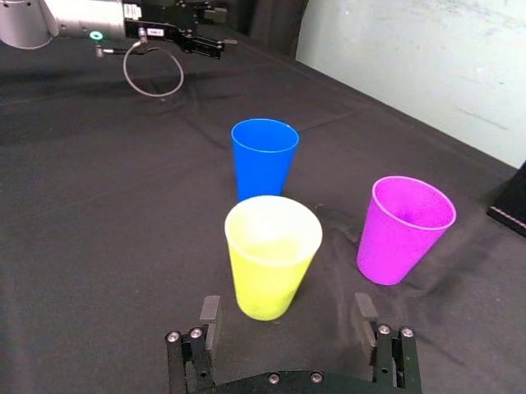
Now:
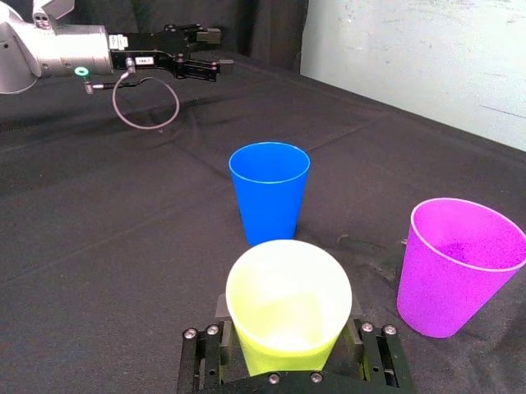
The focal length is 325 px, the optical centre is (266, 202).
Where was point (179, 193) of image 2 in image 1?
[180, 157]
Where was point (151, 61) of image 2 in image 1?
[161, 34]
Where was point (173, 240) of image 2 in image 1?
[174, 196]
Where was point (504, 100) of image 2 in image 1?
[475, 105]
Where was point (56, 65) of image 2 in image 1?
[73, 27]
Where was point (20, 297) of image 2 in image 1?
[44, 230]
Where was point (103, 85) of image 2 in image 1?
[113, 50]
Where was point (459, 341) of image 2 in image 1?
[399, 289]
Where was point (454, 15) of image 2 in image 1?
[441, 20]
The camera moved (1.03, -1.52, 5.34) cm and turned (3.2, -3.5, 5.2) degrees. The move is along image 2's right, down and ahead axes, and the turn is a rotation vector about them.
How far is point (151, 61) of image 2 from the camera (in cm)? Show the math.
In image 1: (161, 34)
Lens distortion: small
Without the rotation = (161, 34) rotated by (-3.2, 3.5, -5.2) degrees = (172, 68)
Shift in x = 172 - 151 = 21 px
Pixels from centre = 172 - 266 = -94 px
Depth = (focal length * move right - pixels from centre * move ahead) / shift = (325 * 1.03 - (-94) * 5.34) / 21 = (334.75 - (-501.96)) / 21 = 836.71 / 21 = 39.8 cm
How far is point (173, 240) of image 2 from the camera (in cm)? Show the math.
In image 1: (174, 196)
Lens distortion: small
Without the rotation = (174, 196) rotated by (-3.2, 3.5, -5.2) degrees = (196, 221)
Shift in x = 196 - 173 = 23 px
Pixels from centre = 196 - 266 = -70 px
Depth = (focal length * move right - pixels from centre * move ahead) / shift = (325 * 1.03 - (-70) * 5.34) / 23 = (334.75 - (-373.8)) / 23 = 708.55 / 23 = 30.8 cm
